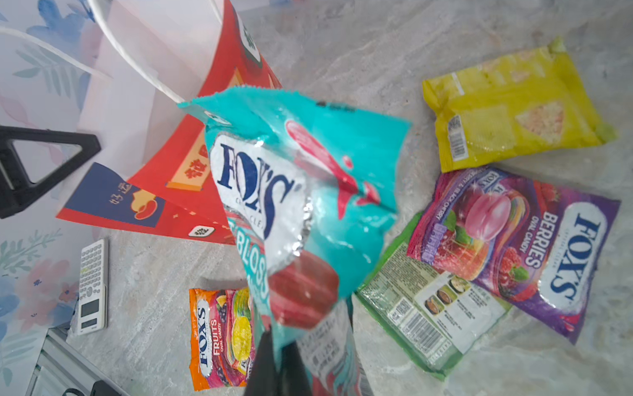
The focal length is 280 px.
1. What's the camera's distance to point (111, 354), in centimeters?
roughly 49 cm
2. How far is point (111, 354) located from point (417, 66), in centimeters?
roughly 70 cm
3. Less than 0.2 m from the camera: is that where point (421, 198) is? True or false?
false
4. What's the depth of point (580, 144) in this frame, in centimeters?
roughly 32 cm
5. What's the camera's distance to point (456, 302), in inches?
roughly 13 in
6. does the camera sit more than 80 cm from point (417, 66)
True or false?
false
